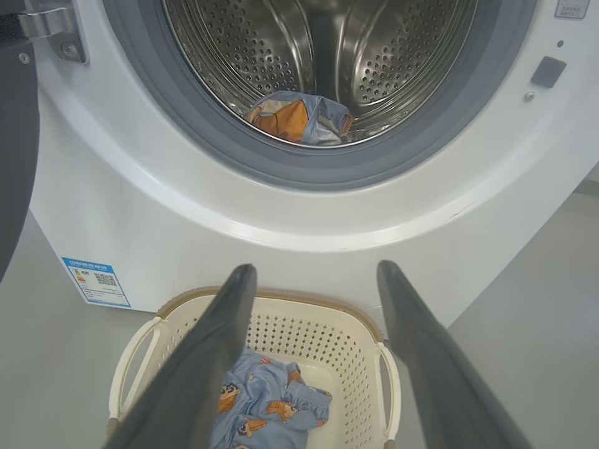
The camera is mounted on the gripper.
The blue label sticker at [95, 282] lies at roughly 46 cm from the camera.
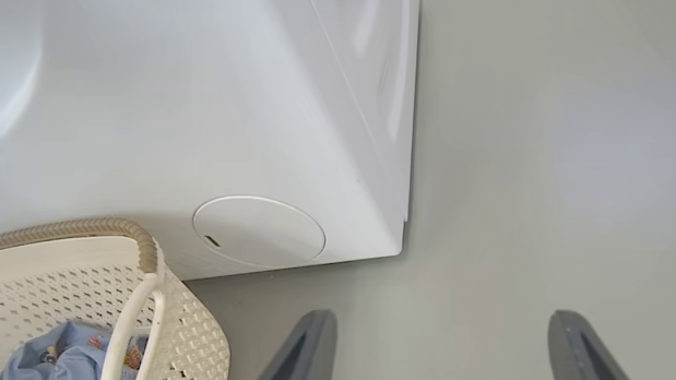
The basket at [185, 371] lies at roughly 42 cm from the camera.
